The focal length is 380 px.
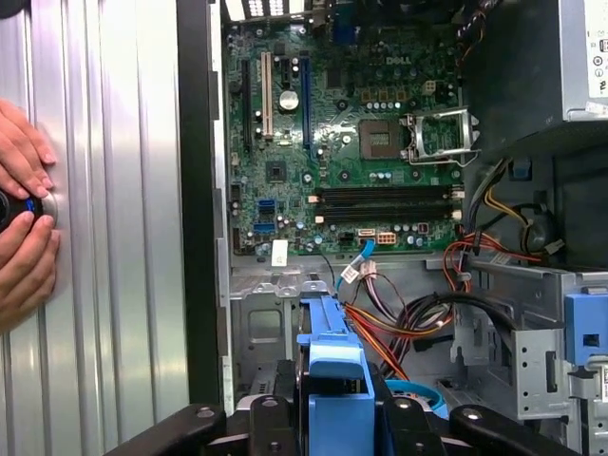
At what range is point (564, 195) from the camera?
397 mm

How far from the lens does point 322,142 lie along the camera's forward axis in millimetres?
399

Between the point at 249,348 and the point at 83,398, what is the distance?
7.67 inches

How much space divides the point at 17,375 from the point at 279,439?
46.1 cm

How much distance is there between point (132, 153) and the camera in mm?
413

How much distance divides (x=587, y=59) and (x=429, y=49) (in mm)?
172

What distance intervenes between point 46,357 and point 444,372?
17.44 inches

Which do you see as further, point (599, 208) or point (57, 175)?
point (57, 175)

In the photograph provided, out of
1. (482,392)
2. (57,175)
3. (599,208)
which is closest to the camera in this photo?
(599,208)

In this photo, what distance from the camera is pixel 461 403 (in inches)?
13.99

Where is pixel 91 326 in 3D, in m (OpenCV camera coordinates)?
(-0.236, 0.103, 0.413)

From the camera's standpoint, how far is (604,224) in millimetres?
345

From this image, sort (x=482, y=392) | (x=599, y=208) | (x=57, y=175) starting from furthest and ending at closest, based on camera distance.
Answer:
(x=57, y=175) > (x=482, y=392) > (x=599, y=208)

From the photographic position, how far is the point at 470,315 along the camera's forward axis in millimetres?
360

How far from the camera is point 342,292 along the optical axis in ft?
1.337

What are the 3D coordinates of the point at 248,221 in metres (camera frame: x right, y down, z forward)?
(-0.059, -0.012, 0.398)

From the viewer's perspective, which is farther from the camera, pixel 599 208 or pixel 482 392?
pixel 482 392

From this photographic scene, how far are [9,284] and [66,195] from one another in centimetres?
10.7

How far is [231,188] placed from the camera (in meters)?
0.391

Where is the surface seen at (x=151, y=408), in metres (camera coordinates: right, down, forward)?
(-0.170, 0.196, 0.416)

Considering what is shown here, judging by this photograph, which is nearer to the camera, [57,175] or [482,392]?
[482,392]

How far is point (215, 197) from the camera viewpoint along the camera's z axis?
0.245 metres

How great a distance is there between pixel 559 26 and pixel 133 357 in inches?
19.27
